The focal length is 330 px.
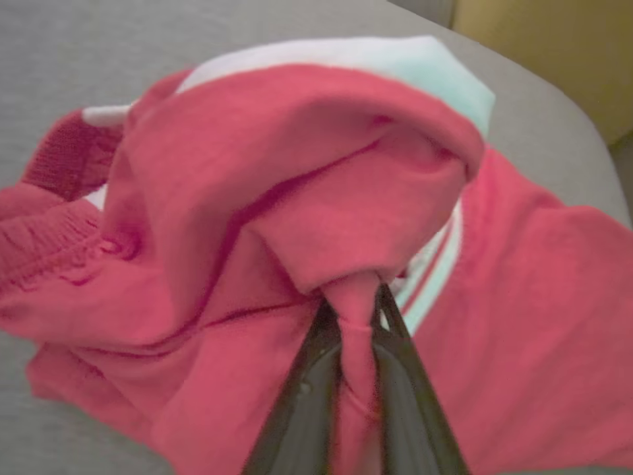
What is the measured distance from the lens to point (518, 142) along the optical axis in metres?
0.282

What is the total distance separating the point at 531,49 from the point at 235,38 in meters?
0.365

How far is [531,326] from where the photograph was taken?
0.174m

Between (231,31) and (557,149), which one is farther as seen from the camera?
(557,149)

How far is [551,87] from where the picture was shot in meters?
0.369

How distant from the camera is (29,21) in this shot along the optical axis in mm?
203

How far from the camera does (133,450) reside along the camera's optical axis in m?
0.130

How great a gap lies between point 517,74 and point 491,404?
35.5cm

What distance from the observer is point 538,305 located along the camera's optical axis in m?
0.178

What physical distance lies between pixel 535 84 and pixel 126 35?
0.395 m

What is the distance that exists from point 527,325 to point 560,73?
0.384 meters

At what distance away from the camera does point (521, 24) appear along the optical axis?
1.237 ft

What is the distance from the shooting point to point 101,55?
0.663 feet

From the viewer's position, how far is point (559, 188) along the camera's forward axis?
0.897 ft

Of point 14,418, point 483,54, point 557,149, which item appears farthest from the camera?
point 483,54

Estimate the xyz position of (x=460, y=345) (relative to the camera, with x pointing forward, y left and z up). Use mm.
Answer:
(158, -75, -56)

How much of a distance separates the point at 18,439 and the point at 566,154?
0.441 meters

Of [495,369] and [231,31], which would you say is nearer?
[495,369]

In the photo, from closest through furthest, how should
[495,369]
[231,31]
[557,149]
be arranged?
[495,369] < [231,31] < [557,149]

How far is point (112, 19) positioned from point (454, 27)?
44.7 centimetres

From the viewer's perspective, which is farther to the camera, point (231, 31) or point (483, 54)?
point (483, 54)

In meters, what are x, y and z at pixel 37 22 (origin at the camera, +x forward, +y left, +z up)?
(0.203, 0.159, 0.122)

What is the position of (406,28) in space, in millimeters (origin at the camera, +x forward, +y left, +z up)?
(320, -87, 202)
